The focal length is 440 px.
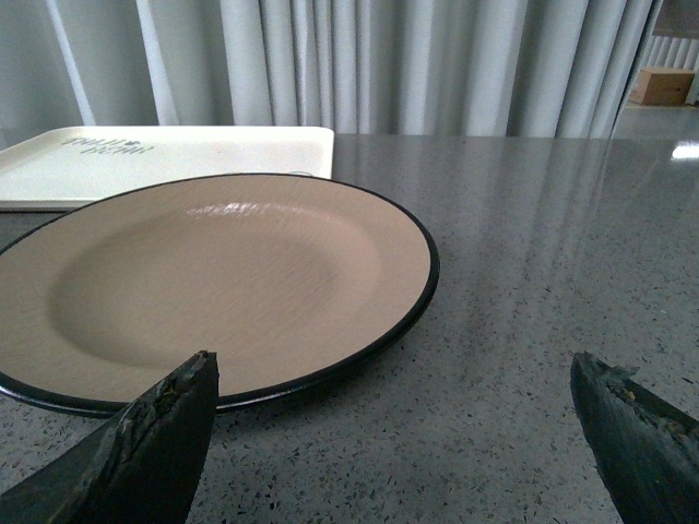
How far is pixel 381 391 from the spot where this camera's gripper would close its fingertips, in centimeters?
11.2

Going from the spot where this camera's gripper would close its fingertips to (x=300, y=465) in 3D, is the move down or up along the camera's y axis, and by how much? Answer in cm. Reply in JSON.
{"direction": "down", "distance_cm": 5.6}

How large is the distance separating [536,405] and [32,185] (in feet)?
1.68

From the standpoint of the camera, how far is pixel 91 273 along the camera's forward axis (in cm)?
24.0

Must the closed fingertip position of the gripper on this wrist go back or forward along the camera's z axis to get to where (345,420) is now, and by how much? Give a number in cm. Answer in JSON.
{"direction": "forward", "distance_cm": 9.1}

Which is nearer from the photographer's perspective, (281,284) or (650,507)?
(650,507)

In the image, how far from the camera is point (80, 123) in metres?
0.67

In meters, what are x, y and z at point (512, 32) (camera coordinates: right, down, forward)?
(0.217, -0.314, 0.575)

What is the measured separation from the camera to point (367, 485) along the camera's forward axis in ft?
0.54

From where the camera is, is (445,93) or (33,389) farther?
(445,93)

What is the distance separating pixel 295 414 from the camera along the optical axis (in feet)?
0.64

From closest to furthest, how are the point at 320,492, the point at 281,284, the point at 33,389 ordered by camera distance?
the point at 33,389 → the point at 320,492 → the point at 281,284

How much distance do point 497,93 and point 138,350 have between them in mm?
595

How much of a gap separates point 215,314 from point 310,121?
46.5 centimetres

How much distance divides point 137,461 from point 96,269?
0.21 metres

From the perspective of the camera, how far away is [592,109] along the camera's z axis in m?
0.63

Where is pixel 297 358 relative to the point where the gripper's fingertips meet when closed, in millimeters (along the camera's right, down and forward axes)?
(-27, 12, 63)

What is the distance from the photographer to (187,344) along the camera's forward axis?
8.38 inches

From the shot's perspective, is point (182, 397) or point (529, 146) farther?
point (529, 146)

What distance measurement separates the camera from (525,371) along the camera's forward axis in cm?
21.9

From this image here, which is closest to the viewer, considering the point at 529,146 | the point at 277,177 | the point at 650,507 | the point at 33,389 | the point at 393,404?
the point at 650,507

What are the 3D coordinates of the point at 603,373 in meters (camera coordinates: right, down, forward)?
(0.052, 0.022, 0.089)

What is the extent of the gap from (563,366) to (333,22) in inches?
20.55

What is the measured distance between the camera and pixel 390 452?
178 mm

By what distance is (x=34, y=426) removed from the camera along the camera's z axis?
0.623 ft

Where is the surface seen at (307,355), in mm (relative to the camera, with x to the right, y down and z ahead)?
(-16, 33, 165)
